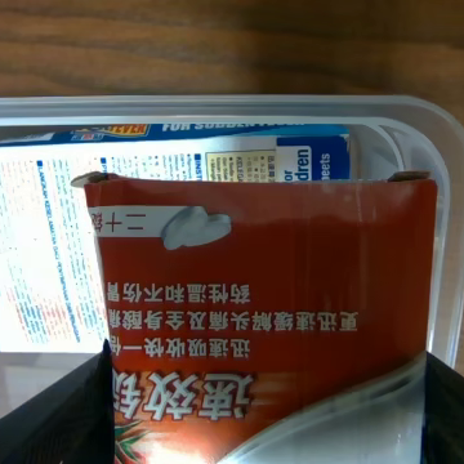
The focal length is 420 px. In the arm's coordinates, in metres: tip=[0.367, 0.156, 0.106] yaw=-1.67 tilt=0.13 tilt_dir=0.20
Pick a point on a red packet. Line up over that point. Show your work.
Red packet: at (267, 275)
Going straight down, the gripper lands at: (264, 383)
Gap right in the picture ≈ 0.001 m
Gap up in the picture ≈ 0.031 m
Picture right, in the arm's axes = (cos(yaw), sin(yaw)) = (cos(-1.67), sin(-1.67)) = (-0.099, -0.995)
Picture up, in the arm's axes = (-sin(yaw), cos(yaw)) = (0.995, -0.099)
Move = gap right * picture right + gap up * picture up = 0.001 * (-0.099, -0.995) + 0.031 * (0.995, -0.099) = (0.031, -0.004) m
Target = tip + move = (0.367, 0.156) + (0.031, -0.004) = (0.398, 0.152) m
Distance to move = sqrt(0.031^2 + (-0.004)^2) = 0.031 m
Lined up before the move (within 0.02 m)? 0.031 >= 0.02, so no
